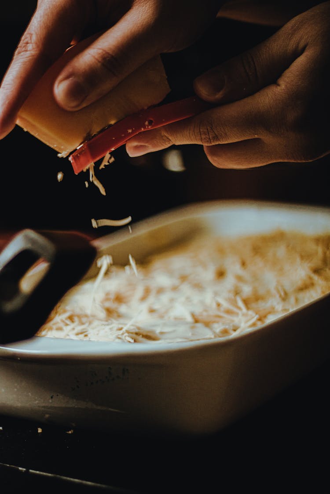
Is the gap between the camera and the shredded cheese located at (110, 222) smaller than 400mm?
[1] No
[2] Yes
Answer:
1
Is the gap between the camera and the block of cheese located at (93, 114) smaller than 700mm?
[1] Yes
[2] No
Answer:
1
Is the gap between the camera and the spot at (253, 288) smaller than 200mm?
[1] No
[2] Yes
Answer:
1
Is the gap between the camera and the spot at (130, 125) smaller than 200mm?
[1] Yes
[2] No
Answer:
2
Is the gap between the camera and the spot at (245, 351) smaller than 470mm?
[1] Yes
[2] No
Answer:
1
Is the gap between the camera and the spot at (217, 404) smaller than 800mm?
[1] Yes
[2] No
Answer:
1
